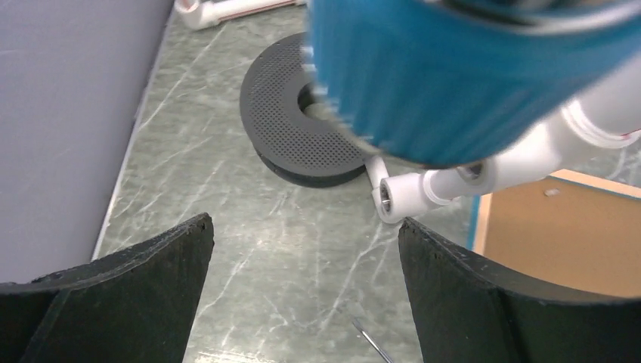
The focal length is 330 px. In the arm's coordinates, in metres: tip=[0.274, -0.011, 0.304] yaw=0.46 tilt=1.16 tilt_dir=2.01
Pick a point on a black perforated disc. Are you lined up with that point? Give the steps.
Black perforated disc: pixel (303, 150)
Going straight down, the gripper lands at: (303, 256)
Gap right in the image: about -0.004 m
Gap up in the image: about 0.120 m
Image right, in the arm's axes = (cos(yaw), sin(yaw)) = (cos(0.46), sin(0.46)) = (0.896, 0.444)
Image up, in the arm's axes = (-sin(yaw), cos(yaw)) = (-0.444, 0.896)
Move = gap right * image right + gap up * image up = -0.004 * (0.896, 0.444) + 0.120 * (-0.444, 0.896) = (-0.057, 0.106) m
New position = tip + move = (0.274, -0.011) + (-0.057, 0.106) = (0.217, 0.095) m
Length of the move = sqrt((-0.057)^2 + 0.106^2) = 0.120 m
Lined up (within 0.02 m)? 0.120 >= 0.02, so no
